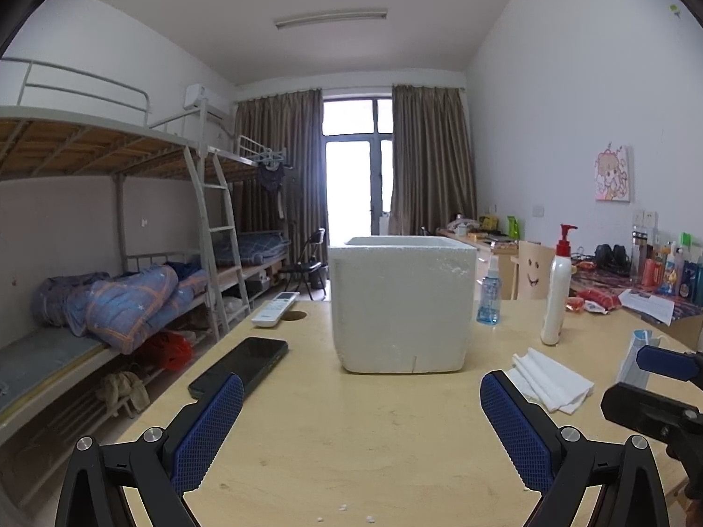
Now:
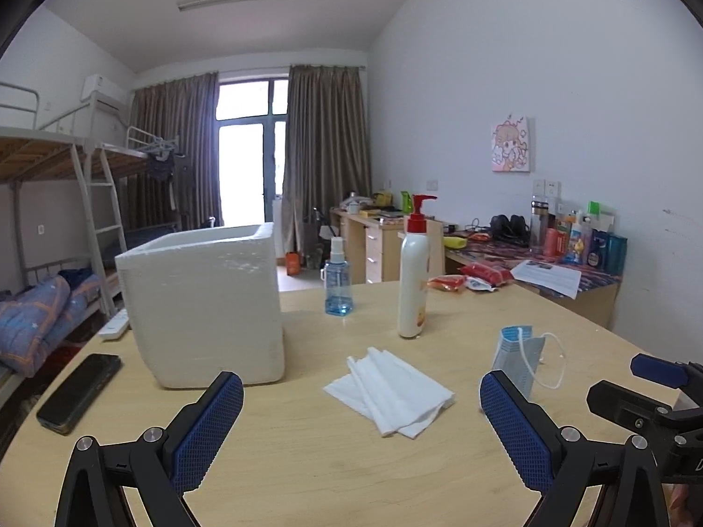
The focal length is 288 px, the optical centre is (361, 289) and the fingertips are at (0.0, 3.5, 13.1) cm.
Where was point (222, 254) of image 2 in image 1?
[439, 258]
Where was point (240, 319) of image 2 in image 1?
[442, 315]
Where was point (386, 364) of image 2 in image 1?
[543, 362]
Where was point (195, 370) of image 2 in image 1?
[387, 357]
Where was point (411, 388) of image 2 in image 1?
[565, 380]
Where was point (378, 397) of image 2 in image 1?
[543, 384]
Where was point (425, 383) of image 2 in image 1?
[574, 376]
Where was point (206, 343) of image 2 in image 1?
[406, 334]
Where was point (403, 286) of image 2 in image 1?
[552, 299]
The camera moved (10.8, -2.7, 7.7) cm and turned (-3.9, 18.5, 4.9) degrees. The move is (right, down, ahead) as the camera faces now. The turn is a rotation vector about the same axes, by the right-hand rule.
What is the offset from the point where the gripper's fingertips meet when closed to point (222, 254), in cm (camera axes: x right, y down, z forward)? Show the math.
Match in image 1: (439, 258)
Lens distortion: too large to triangulate
Estimated depth ≈ 24.2 cm
Right of the camera ≈ -12.7 cm
Down from the camera ≈ -3.2 cm
From the fingertips = (right, down, depth) - fingertips = (-12.7, -3.2, 24.2) - (0.0, 3.5, 13.1) = (-12.7, -6.7, 11.1) cm
Would the fingertips close on that exact spot? no
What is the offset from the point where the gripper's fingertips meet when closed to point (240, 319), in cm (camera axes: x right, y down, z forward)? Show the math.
Match in image 1: (442, 315)
Lens distortion: too large to triangulate
Estimated depth ≈ 26.6 cm
Right of the camera ≈ -12.0 cm
Down from the camera ≈ 3.0 cm
From the fingertips = (right, down, depth) - fingertips = (-12.0, 3.0, 26.6) - (0.0, 3.5, 13.1) = (-12.0, -0.5, 13.5) cm
Would the fingertips close on that exact spot? no
